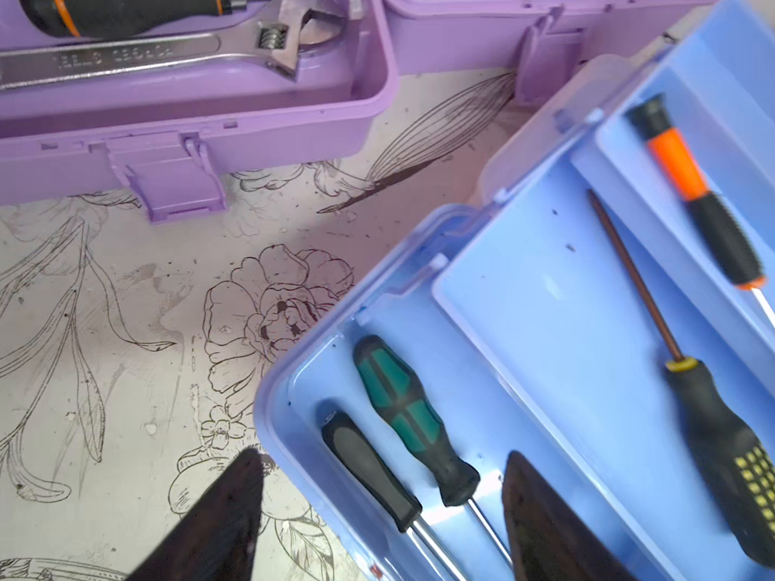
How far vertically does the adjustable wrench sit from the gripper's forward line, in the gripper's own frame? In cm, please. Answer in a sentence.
To line the gripper up with the adjustable wrench in its own frame, it must move 9 centimetres up.
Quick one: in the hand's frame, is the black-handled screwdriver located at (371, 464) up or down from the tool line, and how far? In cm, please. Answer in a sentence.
The up/down offset of the black-handled screwdriver located at (371, 464) from the tool axis, in the gripper's frame, is 11 centimetres down.
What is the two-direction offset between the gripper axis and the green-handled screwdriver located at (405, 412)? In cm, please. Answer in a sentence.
Aligning the claw with the green-handled screwdriver located at (405, 412) in gripper coordinates takes 1 centimetre right and 8 centimetres down.
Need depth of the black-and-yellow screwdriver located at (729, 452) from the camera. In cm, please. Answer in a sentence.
From where the picture was taken, the black-and-yellow screwdriver located at (729, 452) is about 17 centimetres away.
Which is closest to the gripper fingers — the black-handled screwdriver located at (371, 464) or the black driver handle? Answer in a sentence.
Looking at the black-handled screwdriver located at (371, 464) and the black driver handle, the one closer to the robot's fingers is the black-handled screwdriver.
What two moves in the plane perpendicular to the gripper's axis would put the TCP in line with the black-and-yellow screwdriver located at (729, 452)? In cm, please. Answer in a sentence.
To line the gripper up with the black-and-yellow screwdriver located at (729, 452) in its own frame, it should move 16 centimetres right and 6 centimetres down.
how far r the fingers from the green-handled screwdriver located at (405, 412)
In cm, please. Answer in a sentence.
From the fingertips, the distance to the green-handled screwdriver located at (405, 412) comes to 12 centimetres.
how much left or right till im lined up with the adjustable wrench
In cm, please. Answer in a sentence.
Relative to the jaws, the side-to-side position of the adjustable wrench is 17 centimetres left.
